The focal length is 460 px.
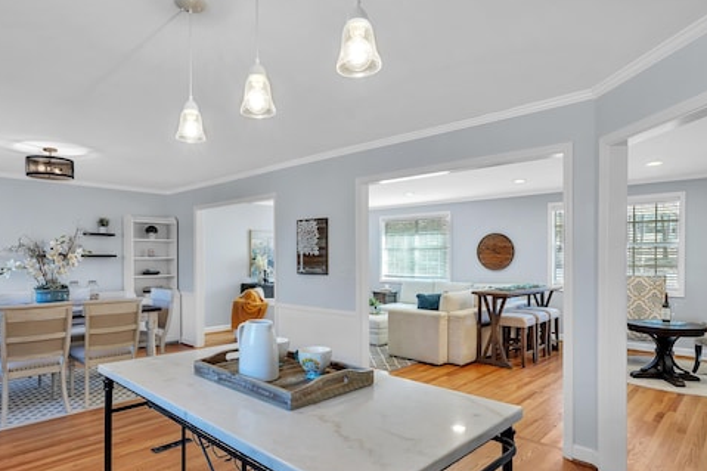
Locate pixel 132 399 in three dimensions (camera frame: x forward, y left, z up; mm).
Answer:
(3963, 2034, -1503)

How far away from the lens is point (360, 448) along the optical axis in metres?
1.05

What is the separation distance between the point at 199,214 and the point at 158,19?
455cm

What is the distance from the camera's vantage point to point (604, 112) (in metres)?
2.85

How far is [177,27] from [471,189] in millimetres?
5790

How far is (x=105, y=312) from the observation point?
367 cm

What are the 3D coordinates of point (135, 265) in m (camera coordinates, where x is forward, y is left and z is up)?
(6.42, 3.20, -0.44)

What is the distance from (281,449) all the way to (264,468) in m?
0.07

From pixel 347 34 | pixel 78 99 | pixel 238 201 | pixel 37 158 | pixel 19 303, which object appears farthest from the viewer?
pixel 238 201

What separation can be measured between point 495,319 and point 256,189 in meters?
3.25

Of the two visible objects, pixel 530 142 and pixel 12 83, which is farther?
pixel 530 142

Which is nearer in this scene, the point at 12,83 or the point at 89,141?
the point at 12,83

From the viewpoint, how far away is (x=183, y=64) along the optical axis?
2.42 m

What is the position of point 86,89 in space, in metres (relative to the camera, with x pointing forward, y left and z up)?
(2.71, 1.63, 0.89)

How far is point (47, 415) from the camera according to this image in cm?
347

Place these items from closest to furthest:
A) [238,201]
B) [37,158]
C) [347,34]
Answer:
[347,34] < [37,158] < [238,201]

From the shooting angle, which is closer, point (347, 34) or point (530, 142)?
point (347, 34)

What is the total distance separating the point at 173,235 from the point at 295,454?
6.21m

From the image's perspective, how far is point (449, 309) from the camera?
5.57 m

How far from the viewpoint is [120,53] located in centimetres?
227

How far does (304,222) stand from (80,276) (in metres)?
3.44

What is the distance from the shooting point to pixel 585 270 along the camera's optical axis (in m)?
2.92

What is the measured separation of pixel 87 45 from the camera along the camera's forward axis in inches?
85.1
